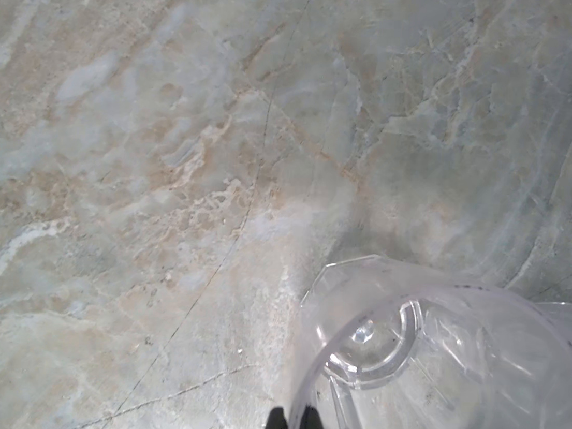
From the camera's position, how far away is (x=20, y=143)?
0.18 metres

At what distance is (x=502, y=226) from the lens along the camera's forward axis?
186mm

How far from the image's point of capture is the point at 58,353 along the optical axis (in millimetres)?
177

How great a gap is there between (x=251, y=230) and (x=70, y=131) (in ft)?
0.34

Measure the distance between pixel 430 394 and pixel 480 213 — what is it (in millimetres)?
93

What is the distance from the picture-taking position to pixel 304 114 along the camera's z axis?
184mm

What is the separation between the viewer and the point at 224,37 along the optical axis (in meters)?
0.18

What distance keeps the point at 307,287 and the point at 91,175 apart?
4.91 inches

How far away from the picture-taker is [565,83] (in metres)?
0.19

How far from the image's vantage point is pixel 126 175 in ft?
0.59

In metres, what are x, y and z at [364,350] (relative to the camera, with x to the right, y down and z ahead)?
(0.041, 0.066, 0.178)

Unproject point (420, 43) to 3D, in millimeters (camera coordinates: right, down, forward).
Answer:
(71, -83, 187)

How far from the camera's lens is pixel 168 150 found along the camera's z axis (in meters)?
0.18

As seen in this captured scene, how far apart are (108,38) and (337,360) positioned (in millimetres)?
195

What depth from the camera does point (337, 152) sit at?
0.18 meters

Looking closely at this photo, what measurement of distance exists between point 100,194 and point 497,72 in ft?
0.71

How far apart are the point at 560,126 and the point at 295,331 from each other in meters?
0.17

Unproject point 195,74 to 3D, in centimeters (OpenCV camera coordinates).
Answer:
(-4.7, -6.7, 18.3)
